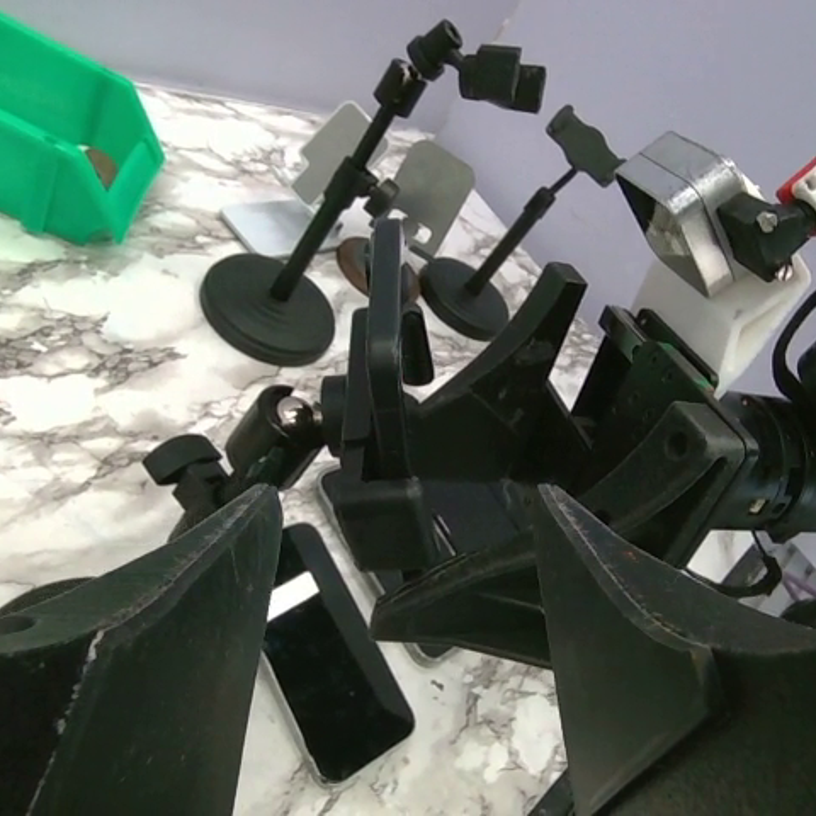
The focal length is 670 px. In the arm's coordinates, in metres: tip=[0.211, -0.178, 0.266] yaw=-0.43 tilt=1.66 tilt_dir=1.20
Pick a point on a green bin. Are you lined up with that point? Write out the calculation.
Green bin: pixel (2, 118)
Going straight down, the gripper lands at: (127, 798)
Offset right in the picture ≈ -0.203 m
Offset up in the picture ≈ 0.323 m
Picture right, in the arm's axes = (cos(yaw), sin(yaw)) = (cos(-0.43), sin(-0.43)) = (0.909, -0.417)
Picture up, in the arm's axes = (-sin(yaw), cos(yaw)) = (0.417, 0.909)
Move = offset right * picture right + offset up * picture up = -0.203 * (0.909, -0.417) + 0.323 * (0.417, 0.909) = (-0.050, 0.378) m
Goal = tip + move = (0.211, -0.178) + (-0.050, 0.378) = (0.161, 0.200) m
Distance to move = sqrt((-0.050)^2 + 0.378^2) = 0.381 m
Lined up (within 0.02 m)? 0.381 >= 0.02, so no
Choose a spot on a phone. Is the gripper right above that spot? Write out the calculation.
Phone: pixel (351, 713)
Going straight down, the gripper lands at: (127, 798)
Offset right in the picture ≈ 0.103 m
Offset up in the picture ≈ 0.058 m
Picture right, in the arm's axes = (cos(yaw), sin(yaw)) = (cos(-0.43), sin(-0.43)) = (0.909, -0.417)
Picture up, in the arm's axes = (-sin(yaw), cos(yaw)) = (0.417, 0.909)
Move = offset right * picture right + offset up * picture up = 0.103 * (0.909, -0.417) + 0.058 * (0.417, 0.909) = (0.118, 0.010) m
Goal = tip + move = (0.211, -0.178) + (0.118, 0.010) = (0.329, -0.168) m
Distance to move = sqrt(0.118^2 + 0.010^2) = 0.118 m
Lined up (within 0.02 m)? 0.118 >= 0.02, so no
